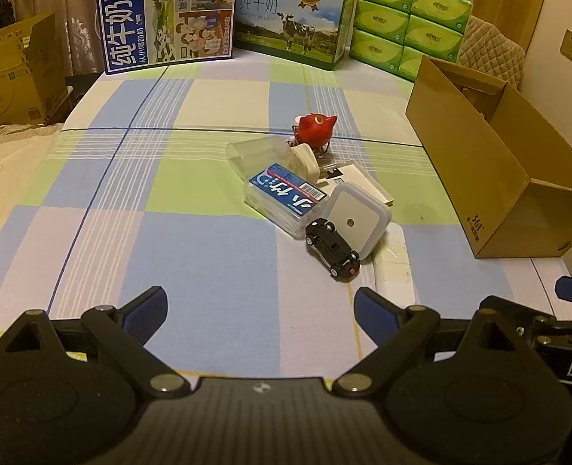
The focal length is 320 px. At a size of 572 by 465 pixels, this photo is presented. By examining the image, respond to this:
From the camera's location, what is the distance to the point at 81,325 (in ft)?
0.264

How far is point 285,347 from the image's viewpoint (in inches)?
10.42

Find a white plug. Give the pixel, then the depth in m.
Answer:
(304, 159), 0.365 m

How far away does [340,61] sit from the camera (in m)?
0.687

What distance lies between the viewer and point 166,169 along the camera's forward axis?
0.385 metres

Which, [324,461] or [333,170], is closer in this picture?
[324,461]

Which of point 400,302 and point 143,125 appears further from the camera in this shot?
point 143,125

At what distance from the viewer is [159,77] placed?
54.1cm

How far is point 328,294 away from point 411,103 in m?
0.421

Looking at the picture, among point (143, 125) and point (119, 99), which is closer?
point (143, 125)

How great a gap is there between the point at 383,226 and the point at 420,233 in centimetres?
10.2

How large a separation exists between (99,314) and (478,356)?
107 millimetres

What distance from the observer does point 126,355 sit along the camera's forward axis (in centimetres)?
6.7

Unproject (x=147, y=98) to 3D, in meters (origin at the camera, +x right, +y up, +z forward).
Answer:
(-0.241, 0.234, 0.489)

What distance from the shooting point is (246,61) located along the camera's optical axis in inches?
24.42

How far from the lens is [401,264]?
31.7 cm

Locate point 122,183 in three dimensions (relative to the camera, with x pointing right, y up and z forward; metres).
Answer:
(-0.203, 0.060, 0.360)

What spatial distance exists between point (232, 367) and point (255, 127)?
1.145 ft
